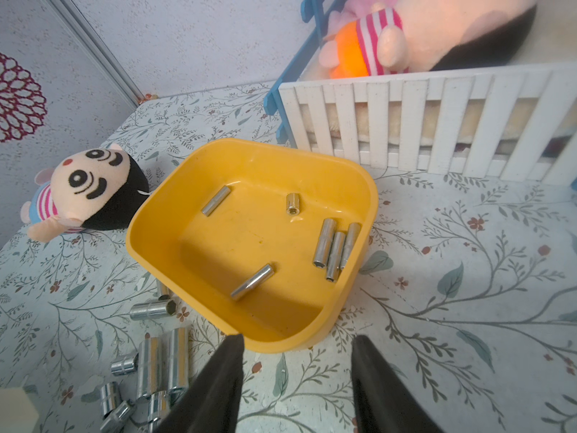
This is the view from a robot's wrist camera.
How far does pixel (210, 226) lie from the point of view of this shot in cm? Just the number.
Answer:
32.2
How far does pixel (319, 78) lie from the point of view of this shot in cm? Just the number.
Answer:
27.1
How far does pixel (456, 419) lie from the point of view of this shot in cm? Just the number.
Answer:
15.7
